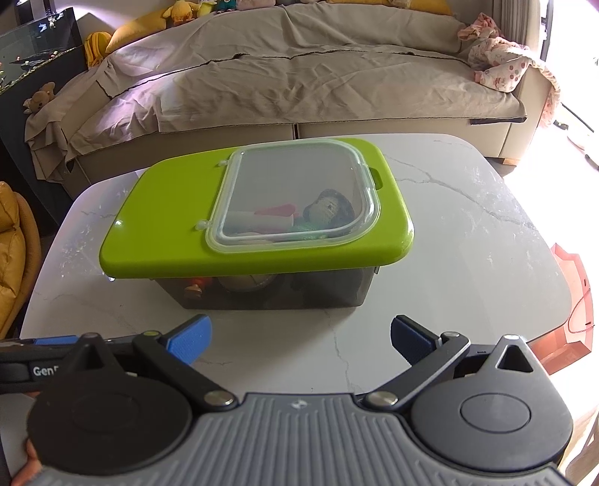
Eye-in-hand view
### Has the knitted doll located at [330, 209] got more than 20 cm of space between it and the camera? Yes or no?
yes

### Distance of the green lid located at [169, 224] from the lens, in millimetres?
Around 298 mm.

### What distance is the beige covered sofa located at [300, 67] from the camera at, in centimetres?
99.0 cm from the camera.

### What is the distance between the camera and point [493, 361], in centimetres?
About 6.4 cm from the camera.

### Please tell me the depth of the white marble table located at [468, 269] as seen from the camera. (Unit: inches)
15.9 in or so.

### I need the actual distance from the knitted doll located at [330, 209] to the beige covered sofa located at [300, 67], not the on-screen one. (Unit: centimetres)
About 101.3 cm, straight-line.

